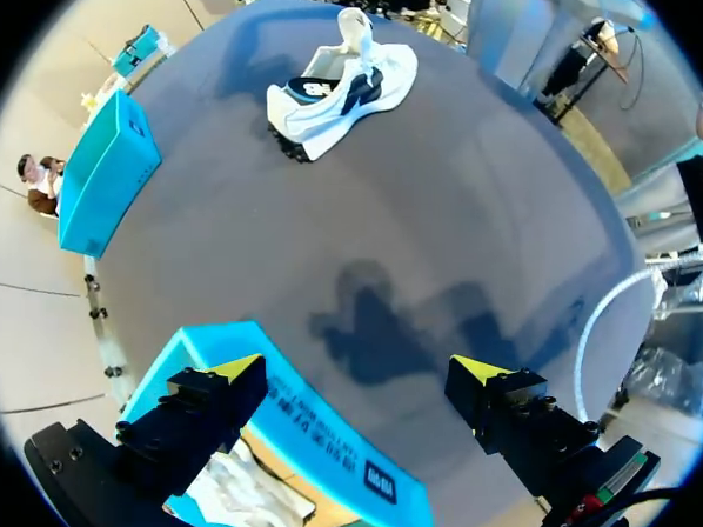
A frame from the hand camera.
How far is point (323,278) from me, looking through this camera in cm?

~31.6 cm.

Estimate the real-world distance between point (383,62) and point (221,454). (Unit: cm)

~60.9 cm.

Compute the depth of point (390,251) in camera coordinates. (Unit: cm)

~31.3 cm.

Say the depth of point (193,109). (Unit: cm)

~40.1 cm.

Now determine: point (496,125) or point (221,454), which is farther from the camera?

Point (496,125).

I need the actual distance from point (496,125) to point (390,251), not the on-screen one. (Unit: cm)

~29.9 cm.

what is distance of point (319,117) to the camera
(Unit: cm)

~27.7 cm.

